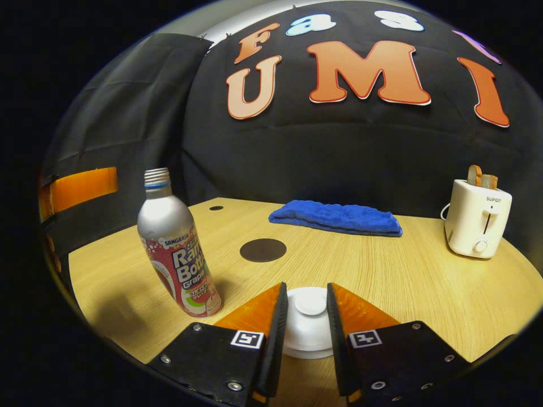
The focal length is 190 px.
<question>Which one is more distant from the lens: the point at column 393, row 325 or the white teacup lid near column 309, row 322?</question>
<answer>The white teacup lid near column 309, row 322.</answer>
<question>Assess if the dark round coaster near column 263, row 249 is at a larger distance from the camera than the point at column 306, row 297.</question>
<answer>Yes.</answer>
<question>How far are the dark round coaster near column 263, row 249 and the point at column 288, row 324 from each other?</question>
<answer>Roughly 0.267 metres.</answer>
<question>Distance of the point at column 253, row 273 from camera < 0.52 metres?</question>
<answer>Yes.</answer>
